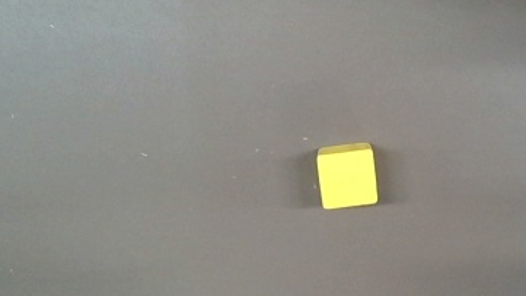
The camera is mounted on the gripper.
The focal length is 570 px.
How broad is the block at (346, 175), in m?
0.050 m
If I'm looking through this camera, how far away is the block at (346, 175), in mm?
478 mm
